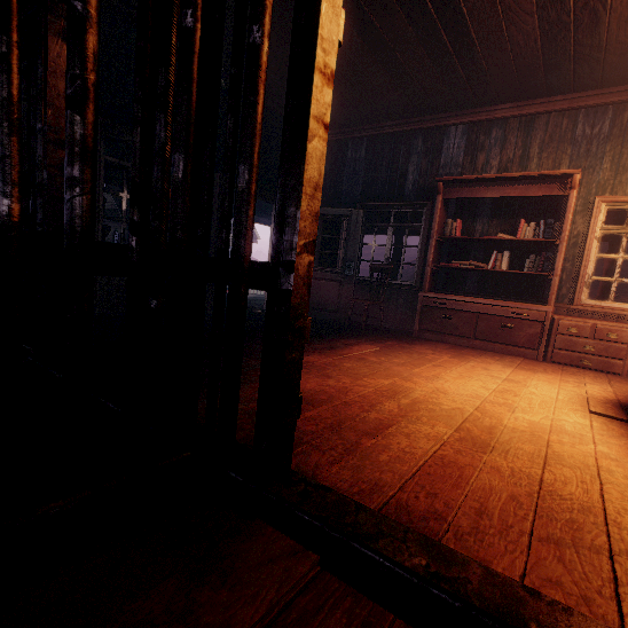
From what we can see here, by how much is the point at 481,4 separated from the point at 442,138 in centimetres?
270

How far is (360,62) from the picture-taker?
17.9 feet

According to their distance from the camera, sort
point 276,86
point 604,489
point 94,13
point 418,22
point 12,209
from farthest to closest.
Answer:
point 276,86 > point 418,22 > point 604,489 > point 94,13 > point 12,209

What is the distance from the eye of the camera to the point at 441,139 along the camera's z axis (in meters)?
6.78

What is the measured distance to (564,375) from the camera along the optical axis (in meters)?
4.41

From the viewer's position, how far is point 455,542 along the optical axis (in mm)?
1208

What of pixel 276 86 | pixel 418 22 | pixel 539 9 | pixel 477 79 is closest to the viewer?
pixel 539 9

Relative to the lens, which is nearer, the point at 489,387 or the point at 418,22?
the point at 489,387

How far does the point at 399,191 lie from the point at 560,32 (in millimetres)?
3231

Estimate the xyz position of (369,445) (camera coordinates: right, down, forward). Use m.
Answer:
(0.29, 0.67, 1.84)

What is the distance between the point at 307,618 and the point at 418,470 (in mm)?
950

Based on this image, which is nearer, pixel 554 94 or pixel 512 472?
pixel 512 472

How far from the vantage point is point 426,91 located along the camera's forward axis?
19.7ft

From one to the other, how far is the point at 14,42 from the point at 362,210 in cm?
642

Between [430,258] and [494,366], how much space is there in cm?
244

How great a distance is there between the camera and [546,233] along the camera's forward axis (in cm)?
562

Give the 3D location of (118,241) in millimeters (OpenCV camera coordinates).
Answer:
(-16906, -6232, 32380)

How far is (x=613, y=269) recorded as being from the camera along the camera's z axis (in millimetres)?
8202

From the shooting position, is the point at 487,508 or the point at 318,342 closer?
the point at 487,508

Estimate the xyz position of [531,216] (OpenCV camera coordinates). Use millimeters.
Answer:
(3516, -1566, 5963)

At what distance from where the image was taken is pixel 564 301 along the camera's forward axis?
570 cm

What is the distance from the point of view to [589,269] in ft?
18.0

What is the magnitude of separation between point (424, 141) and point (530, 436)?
618cm
